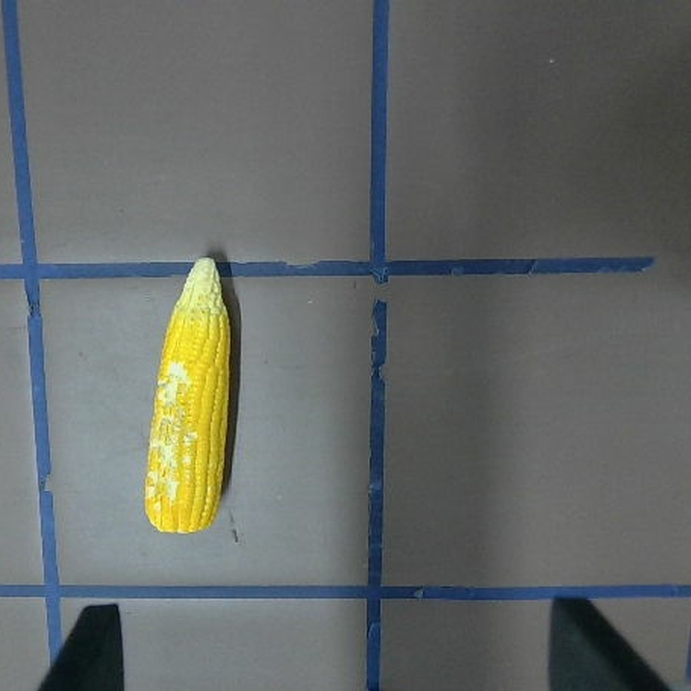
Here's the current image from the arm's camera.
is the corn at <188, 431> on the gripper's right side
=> nope
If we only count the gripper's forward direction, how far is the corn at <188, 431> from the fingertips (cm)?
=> 30.3
